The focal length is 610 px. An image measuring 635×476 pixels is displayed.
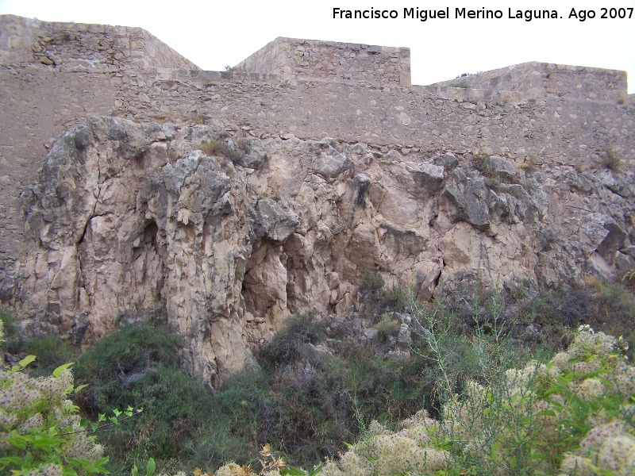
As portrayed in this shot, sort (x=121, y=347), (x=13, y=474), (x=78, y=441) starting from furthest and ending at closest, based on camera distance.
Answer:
(x=121, y=347) > (x=78, y=441) > (x=13, y=474)

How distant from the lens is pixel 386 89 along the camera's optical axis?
9.48 metres

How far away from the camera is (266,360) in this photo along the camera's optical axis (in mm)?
7691

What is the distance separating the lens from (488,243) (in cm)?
904

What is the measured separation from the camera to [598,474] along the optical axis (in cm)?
243

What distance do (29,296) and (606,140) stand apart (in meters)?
9.47

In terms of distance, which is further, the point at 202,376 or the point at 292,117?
the point at 292,117

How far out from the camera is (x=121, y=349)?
23.2 feet

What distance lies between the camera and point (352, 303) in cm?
851

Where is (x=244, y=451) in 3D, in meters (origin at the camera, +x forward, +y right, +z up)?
(6.46, -0.78, -2.28)

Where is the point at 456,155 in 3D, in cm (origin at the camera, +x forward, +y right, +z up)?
(966, 222, 132)

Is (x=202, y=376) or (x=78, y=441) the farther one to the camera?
(x=202, y=376)

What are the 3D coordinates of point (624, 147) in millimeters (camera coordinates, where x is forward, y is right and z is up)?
(10672, 5409, 1588)

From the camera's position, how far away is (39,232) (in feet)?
25.1

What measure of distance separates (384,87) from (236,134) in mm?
2494

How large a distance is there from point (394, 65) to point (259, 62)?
2.21 m

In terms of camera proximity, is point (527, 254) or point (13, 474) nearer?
point (13, 474)

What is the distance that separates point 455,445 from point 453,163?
6.48 meters

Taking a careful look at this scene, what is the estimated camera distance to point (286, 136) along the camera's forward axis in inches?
351

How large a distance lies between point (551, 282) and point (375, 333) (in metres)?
3.10

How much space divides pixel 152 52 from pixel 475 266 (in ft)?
18.7

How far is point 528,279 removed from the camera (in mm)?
9047

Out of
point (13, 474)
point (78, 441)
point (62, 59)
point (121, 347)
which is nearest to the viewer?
point (13, 474)
